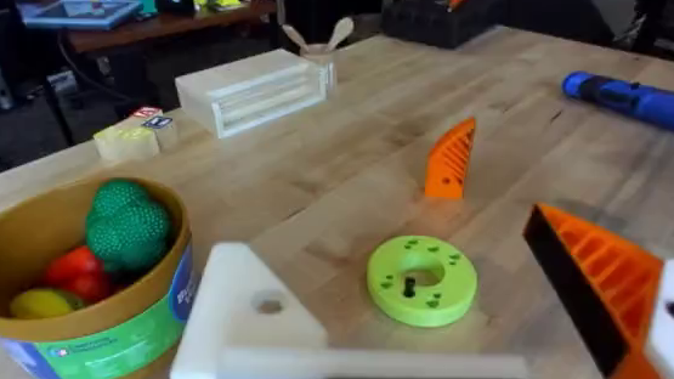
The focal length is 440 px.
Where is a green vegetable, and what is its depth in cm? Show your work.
Pixel: (126, 222)
Edges: (128, 181), (128, 270)
Apparent size = 270 - 181 = 89 px
True size ≈ 6.4 cm
Distance = focal length * true size / apparent size = 440 * 6.4 / 89 = 31.6 cm
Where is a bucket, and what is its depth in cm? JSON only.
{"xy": [89, 350], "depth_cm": 26.8}
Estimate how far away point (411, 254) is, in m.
0.390
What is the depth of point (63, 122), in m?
1.404
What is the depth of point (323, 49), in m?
0.707
